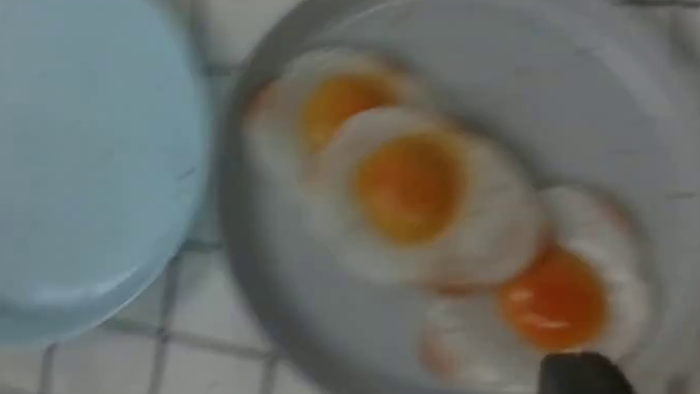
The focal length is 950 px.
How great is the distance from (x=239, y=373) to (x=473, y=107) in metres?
0.139

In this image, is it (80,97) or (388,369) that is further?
(80,97)

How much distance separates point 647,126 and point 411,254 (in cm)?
9.6

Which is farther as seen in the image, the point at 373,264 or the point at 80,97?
the point at 80,97

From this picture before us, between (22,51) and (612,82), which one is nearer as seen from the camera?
(612,82)

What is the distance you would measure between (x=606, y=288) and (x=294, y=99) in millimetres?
140

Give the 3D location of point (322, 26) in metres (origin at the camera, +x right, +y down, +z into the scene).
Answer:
(-0.011, -0.069, 0.386)

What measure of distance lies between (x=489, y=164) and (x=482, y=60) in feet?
0.137

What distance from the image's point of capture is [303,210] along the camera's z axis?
0.373 meters

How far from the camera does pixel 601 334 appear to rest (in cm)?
33.7

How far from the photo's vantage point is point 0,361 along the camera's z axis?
40.5 centimetres

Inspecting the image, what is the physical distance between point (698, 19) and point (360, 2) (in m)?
0.127

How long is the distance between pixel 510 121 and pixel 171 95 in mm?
143

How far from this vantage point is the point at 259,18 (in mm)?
402

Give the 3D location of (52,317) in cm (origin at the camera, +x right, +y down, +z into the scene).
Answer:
(-12.7, 5.2, 40.0)

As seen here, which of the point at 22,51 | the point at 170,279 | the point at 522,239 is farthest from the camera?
the point at 22,51

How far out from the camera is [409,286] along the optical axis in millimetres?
358

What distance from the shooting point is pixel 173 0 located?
415mm

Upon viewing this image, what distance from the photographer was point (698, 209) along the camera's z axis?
0.341m

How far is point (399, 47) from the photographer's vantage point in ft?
1.247

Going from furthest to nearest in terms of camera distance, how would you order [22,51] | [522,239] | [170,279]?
1. [22,51]
2. [170,279]
3. [522,239]

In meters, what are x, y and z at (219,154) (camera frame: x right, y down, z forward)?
(-0.053, -0.017, 0.382)

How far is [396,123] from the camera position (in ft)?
1.216
